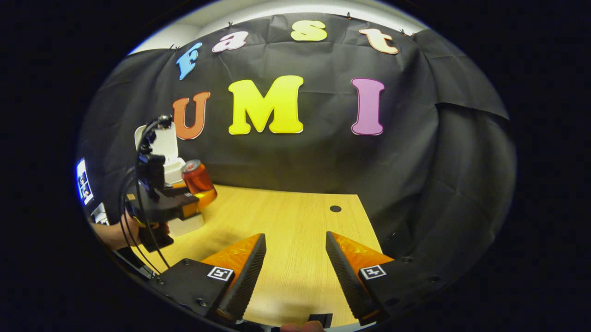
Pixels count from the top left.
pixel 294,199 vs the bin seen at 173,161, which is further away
Pixel 294,199, I'd say.
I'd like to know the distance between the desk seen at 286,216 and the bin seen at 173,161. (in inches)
Close to 21.7 inches.
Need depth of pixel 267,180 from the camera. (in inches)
Close to 28.4 inches.
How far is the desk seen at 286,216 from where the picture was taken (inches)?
About 22.3 inches.
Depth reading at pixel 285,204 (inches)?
It's roughly 25.6 inches from the lens.
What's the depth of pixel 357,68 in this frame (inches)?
Its depth is about 18.7 inches.
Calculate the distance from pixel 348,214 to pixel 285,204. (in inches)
Approximately 11.2 inches.
